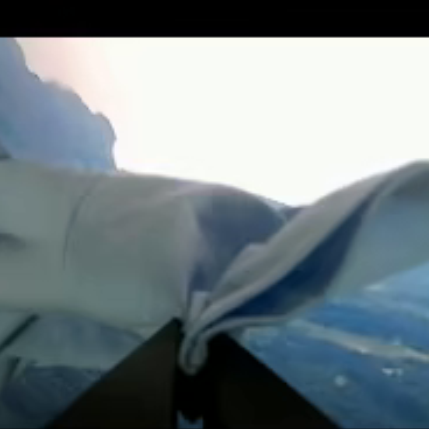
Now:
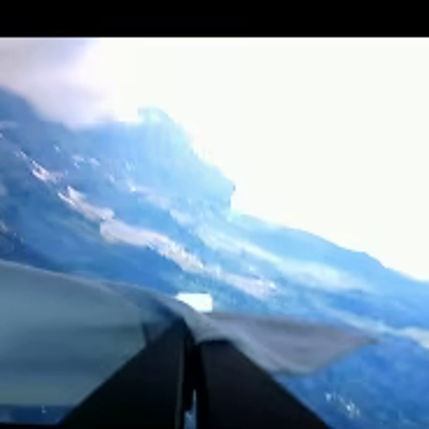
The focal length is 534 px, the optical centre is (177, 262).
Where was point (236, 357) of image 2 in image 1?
on the gripper
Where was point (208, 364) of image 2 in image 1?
on the gripper
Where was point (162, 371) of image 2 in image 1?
on the gripper
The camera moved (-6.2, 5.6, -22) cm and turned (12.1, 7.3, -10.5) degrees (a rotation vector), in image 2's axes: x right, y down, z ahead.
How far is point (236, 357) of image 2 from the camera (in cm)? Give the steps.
Match in image 1: it moves with the camera, so can't triangulate
Estimated depth ≈ 15.6 cm
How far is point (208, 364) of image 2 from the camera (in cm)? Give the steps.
Match in image 1: it moves with the camera, so can't triangulate
Estimated depth ≈ 15.2 cm
